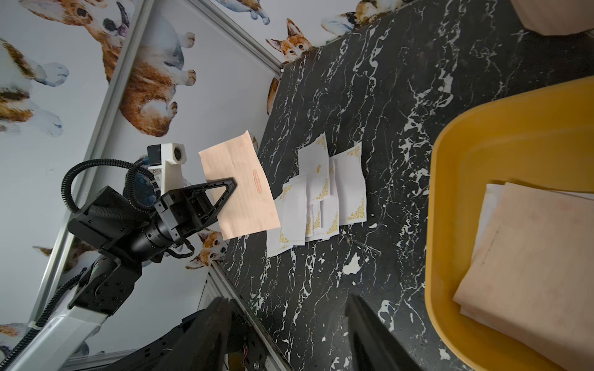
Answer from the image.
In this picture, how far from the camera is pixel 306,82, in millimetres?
Depth: 614 mm.
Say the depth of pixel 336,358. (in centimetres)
The camera is 34.0 cm from pixel 336,358.
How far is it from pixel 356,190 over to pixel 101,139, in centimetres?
Around 63.4 cm, point to point.
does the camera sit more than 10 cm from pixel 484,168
Yes
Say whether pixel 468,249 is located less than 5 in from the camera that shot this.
No
